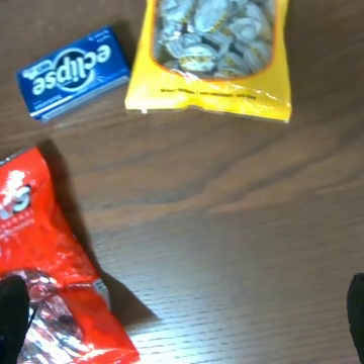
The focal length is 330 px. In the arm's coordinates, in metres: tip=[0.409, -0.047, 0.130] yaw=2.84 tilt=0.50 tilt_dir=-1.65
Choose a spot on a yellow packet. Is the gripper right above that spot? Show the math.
Yellow packet: pixel (212, 51)
Going straight down, the gripper lands at: (207, 241)
Gap right in the image ~ 0.004 m
Gap up in the image ~ 0.126 m
Image right, in the arm's axes = (cos(yaw), sin(yaw)) = (cos(2.84), sin(2.84)) = (-0.955, 0.297)
Image up, in the arm's axes = (-sin(yaw), cos(yaw)) = (-0.297, -0.955)
Move = gap right * image right + gap up * image up = 0.004 * (-0.955, 0.297) + 0.126 * (-0.297, -0.955) = (-0.041, -0.119) m
Target = tip + move = (0.409, -0.047) + (-0.041, -0.119) = (0.368, -0.166) m
Length of the move = sqrt((-0.041)**2 + (-0.119)**2) = 0.126 m
Lined up (within 0.02 m)? 0.126 >= 0.02, so no
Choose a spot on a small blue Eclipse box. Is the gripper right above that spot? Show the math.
Small blue Eclipse box: pixel (73, 71)
Going straight down, the gripper lands at: (207, 241)
Gap right in the image ~ -0.091 m
Gap up in the image ~ 0.117 m
Image right, in the arm's axes = (cos(yaw), sin(yaw)) = (cos(2.84), sin(2.84)) = (-0.955, 0.297)
Image up, in the arm's axes = (-sin(yaw), cos(yaw)) = (-0.297, -0.955)
Move = gap right * image right + gap up * image up = -0.091 * (-0.955, 0.297) + 0.117 * (-0.297, -0.955) = (0.052, -0.139) m
Target = tip + move = (0.409, -0.047) + (0.052, -0.139) = (0.461, -0.186) m
Length of the move = sqrt(0.052**2 + (-0.139)**2) = 0.148 m
Lined up (within 0.02 m)? 0.148 >= 0.02, so no
